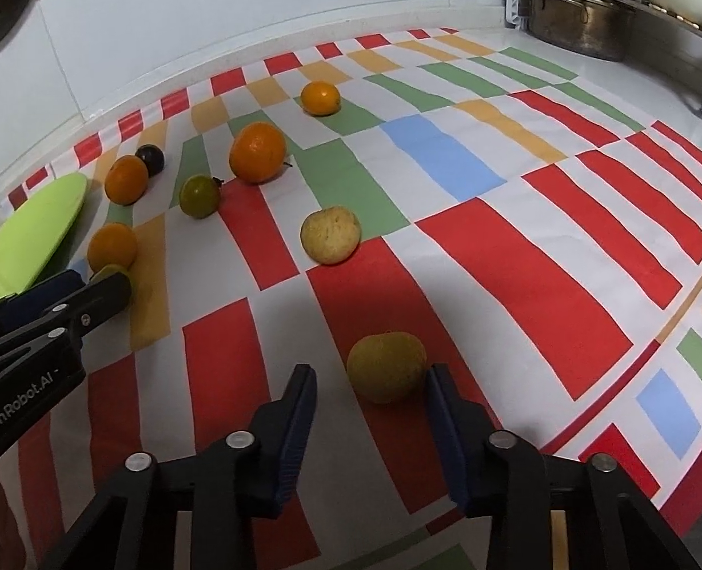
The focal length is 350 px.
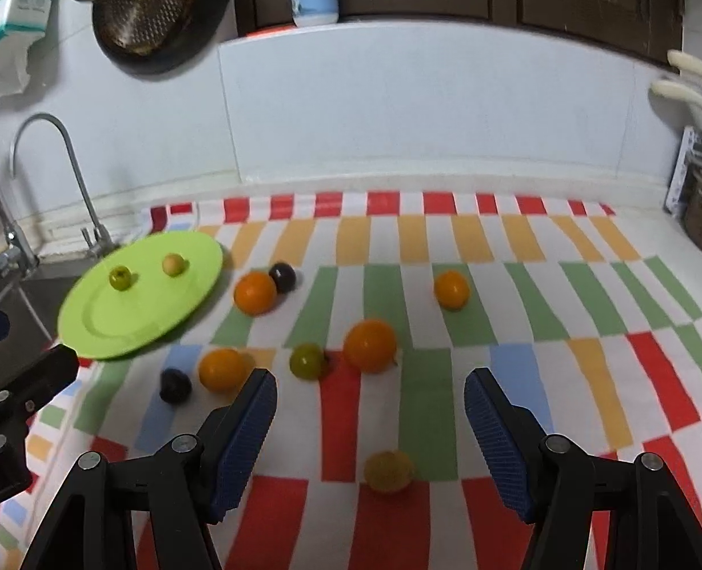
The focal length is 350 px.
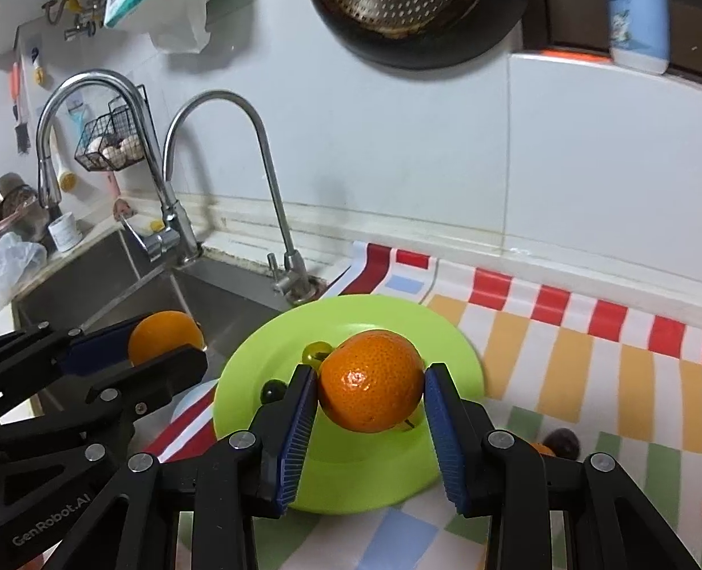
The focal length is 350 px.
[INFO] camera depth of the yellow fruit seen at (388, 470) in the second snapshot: 17.7cm
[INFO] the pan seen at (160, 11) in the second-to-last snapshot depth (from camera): 28.7cm
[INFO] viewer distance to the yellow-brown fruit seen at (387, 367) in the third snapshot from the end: 11.5cm
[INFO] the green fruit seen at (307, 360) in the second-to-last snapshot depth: 24.7cm
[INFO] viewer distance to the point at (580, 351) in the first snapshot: 12.3cm
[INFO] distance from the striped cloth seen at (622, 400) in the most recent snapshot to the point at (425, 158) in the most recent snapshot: 30.6cm
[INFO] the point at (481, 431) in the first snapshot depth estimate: 8.0cm
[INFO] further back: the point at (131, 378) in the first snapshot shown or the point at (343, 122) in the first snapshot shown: the point at (343, 122) in the first snapshot shown
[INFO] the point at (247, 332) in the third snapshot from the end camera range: 15.4cm
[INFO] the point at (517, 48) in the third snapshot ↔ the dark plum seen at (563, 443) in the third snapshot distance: 33.8cm
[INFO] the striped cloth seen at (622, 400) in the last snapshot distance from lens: 22.2cm
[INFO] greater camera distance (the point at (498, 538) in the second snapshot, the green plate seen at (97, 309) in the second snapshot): the green plate seen at (97, 309) in the second snapshot
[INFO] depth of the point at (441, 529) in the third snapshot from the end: 9.5cm
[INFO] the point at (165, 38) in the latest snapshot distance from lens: 36.9cm
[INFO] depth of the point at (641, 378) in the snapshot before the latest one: 21.2cm
